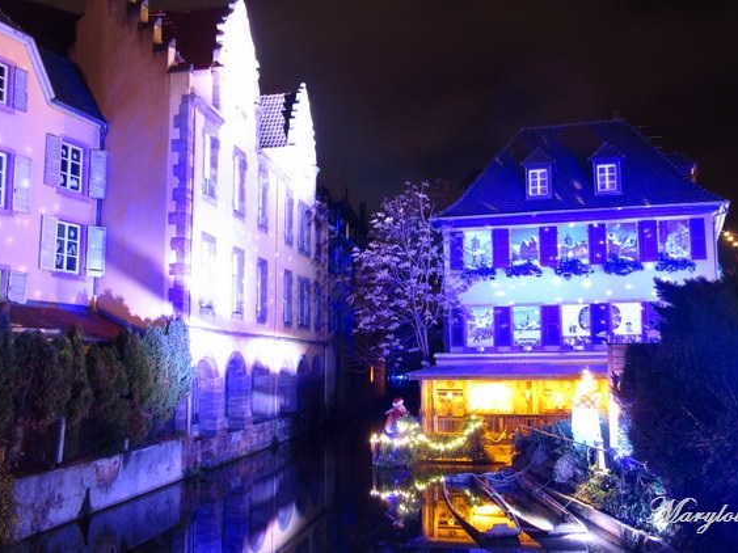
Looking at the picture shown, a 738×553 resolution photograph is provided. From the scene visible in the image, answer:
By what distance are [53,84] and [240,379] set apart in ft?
33.7

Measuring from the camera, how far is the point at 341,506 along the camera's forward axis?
16.4 m

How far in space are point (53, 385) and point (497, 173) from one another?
19.9 meters

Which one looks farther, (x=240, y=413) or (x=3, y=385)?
(x=240, y=413)

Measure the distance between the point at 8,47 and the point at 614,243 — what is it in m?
19.8

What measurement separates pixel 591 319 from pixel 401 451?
30.1 ft

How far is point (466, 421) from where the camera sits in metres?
23.6

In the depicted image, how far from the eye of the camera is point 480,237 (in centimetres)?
2845

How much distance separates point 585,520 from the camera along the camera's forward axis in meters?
13.8

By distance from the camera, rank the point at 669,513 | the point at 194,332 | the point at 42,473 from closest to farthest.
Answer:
1. the point at 669,513
2. the point at 42,473
3. the point at 194,332

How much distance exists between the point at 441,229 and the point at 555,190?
447cm

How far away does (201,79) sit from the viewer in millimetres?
22378

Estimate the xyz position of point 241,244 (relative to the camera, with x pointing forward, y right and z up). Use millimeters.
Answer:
(25189, -4152, 1049)

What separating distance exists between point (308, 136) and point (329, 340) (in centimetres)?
926

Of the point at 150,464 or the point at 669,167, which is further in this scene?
the point at 669,167

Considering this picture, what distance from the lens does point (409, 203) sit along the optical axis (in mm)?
30532

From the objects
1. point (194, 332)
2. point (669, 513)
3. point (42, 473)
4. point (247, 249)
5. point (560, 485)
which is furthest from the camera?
point (247, 249)

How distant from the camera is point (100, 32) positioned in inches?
916

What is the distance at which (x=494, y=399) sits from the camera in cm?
2614

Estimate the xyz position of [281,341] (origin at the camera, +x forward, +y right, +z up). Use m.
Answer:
(28.62, -3.26, -2.41)

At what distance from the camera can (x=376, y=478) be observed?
65.9 ft

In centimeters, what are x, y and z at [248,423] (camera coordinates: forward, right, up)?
(2468, -386, -472)

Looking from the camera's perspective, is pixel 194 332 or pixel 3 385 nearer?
pixel 3 385
